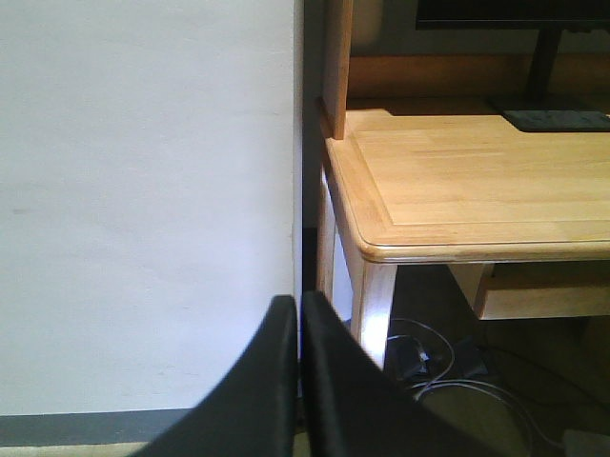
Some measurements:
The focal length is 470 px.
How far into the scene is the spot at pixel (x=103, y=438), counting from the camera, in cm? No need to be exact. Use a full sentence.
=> The depth of the spot at pixel (x=103, y=438) is 105 cm.
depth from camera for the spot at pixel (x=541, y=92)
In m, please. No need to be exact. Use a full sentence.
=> The spot at pixel (x=541, y=92) is at a depth of 0.88 m.
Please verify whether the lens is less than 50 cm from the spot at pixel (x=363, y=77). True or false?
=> False.
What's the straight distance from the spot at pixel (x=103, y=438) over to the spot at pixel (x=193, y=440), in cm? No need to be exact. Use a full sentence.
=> Going straight from the spot at pixel (x=103, y=438) to the spot at pixel (x=193, y=440) covers 117 cm.
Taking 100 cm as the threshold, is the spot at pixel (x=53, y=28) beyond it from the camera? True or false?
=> False.
